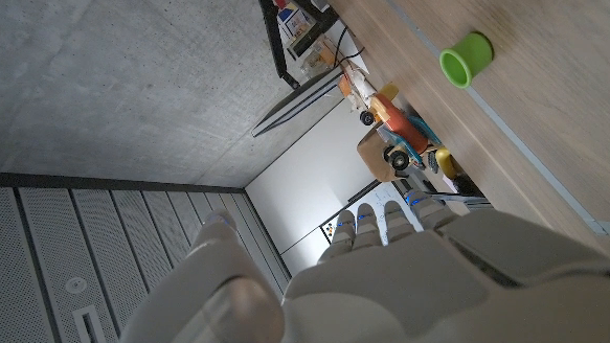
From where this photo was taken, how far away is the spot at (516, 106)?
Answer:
The estimated depth of the spot at (516, 106) from the camera is 28.0 cm.
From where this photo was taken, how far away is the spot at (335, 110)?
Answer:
The estimated depth of the spot at (335, 110) from the camera is 259.5 cm.
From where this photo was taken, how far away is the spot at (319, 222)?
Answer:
The estimated depth of the spot at (319, 222) from the camera is 248.3 cm.
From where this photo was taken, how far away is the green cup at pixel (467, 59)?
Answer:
The estimated depth of the green cup at pixel (467, 59) from the camera is 26.3 cm.
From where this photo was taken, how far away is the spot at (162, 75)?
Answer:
The estimated depth of the spot at (162, 75) from the camera is 124.0 cm.
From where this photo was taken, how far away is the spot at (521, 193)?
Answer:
The estimated depth of the spot at (521, 193) from the camera is 38.8 cm.
